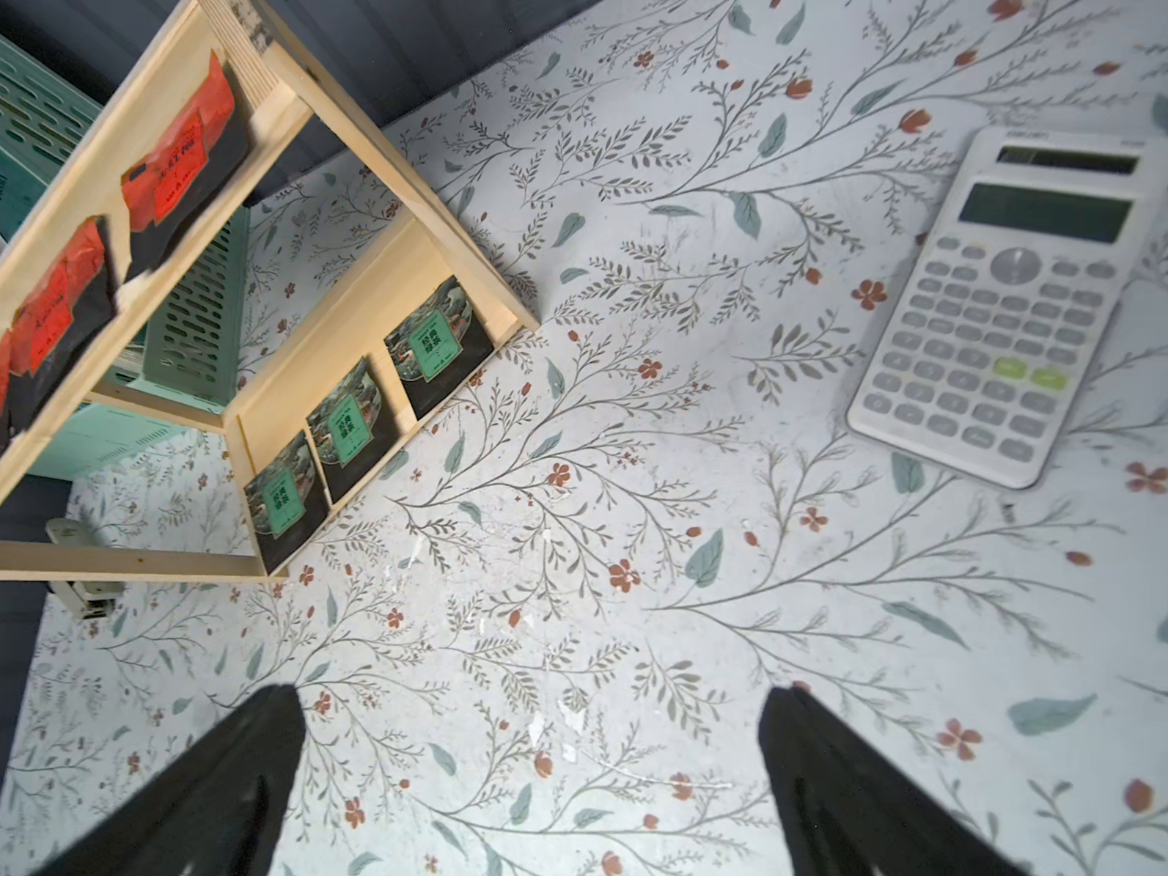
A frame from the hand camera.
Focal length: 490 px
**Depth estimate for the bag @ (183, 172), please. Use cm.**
21.9cm

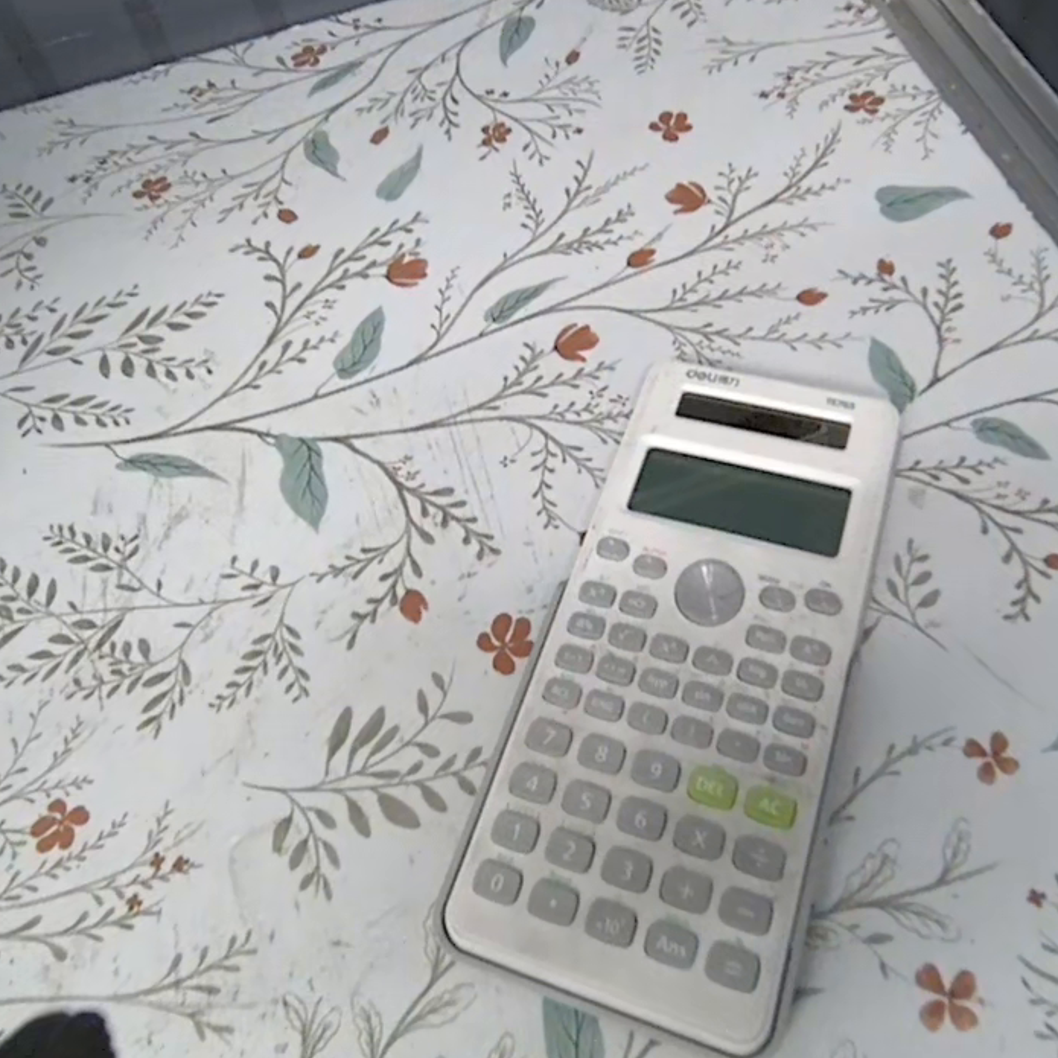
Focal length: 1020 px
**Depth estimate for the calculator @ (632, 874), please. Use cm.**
24.1cm

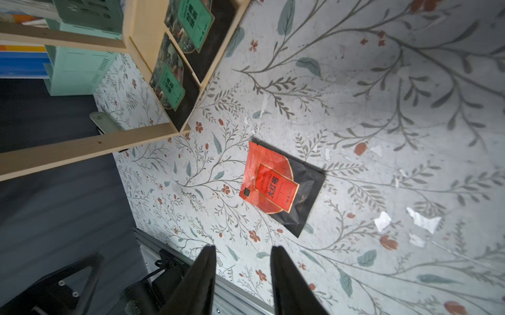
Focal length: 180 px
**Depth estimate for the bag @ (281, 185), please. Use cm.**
19.8cm

